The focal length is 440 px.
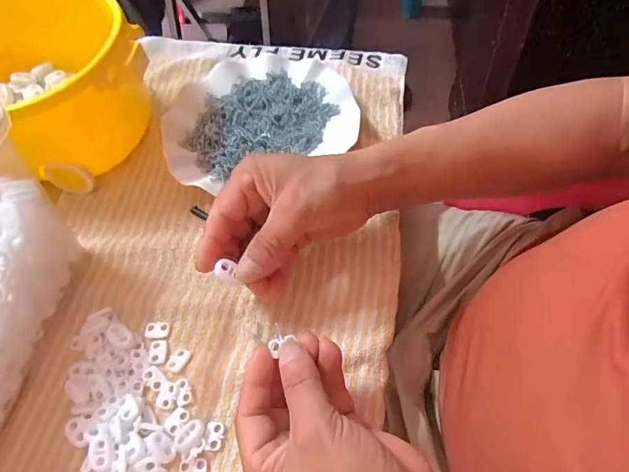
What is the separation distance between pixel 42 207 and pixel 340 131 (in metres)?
0.254

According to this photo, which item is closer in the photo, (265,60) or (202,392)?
(202,392)

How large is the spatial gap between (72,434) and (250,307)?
0.481 feet

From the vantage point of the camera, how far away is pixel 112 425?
298mm

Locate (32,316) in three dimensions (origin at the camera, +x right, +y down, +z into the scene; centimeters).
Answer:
(-20.0, 5.9, 32.4)

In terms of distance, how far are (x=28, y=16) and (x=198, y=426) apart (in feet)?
1.361

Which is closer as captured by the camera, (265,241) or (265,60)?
(265,241)

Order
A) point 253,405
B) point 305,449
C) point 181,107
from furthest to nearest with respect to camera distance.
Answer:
point 181,107, point 253,405, point 305,449

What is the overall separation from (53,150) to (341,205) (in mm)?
247

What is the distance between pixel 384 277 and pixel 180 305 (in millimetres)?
167

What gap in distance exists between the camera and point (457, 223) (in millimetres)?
399

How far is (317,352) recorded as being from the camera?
10.72 inches

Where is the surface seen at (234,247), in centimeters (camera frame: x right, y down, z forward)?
(-5.8, 1.0, 32.9)

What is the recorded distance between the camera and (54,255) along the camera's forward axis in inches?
13.45

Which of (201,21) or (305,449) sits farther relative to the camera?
(201,21)

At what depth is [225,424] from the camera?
302 mm

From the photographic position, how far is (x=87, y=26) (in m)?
0.450

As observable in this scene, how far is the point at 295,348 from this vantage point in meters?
0.263

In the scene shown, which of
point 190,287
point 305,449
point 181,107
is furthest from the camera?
point 181,107

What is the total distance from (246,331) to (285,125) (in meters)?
0.210

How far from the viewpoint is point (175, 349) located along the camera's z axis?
13.30 inches

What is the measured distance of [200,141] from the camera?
432 mm

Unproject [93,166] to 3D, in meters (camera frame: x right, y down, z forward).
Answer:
(-0.195, -0.060, 0.411)
